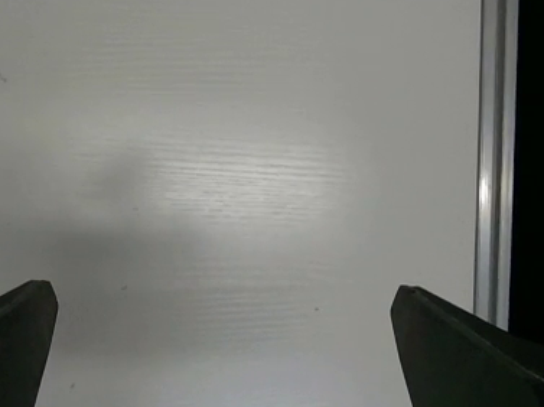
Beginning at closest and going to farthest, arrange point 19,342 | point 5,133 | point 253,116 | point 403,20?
1. point 19,342
2. point 5,133
3. point 253,116
4. point 403,20

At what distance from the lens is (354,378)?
380mm

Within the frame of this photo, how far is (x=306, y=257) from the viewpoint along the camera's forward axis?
1.214 feet

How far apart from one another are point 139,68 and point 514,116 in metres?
0.261

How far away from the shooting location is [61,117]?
33.0 centimetres

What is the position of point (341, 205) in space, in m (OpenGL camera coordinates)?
(0.045, -0.002, -0.375)

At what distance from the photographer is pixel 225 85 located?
0.354 m

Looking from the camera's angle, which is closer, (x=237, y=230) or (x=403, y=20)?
(x=237, y=230)

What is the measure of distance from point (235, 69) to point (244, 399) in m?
0.209

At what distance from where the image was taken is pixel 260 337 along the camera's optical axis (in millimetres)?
364

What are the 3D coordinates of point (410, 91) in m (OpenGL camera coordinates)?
(0.091, 0.074, -0.386)

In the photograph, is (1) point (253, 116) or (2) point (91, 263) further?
(1) point (253, 116)

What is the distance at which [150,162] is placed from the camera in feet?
1.128

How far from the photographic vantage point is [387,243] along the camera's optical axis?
38.4 cm

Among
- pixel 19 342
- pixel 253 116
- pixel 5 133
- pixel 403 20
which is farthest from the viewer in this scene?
pixel 403 20

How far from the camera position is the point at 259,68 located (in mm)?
360

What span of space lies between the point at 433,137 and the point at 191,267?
0.184 metres

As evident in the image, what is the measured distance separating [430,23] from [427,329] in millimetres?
309

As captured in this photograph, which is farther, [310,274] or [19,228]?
[310,274]

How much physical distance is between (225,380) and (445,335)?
0.265 metres

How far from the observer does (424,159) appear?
0.389 meters

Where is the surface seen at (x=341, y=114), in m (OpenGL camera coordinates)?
(0.044, 0.057, -0.374)

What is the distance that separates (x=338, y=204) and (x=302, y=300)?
0.220 ft
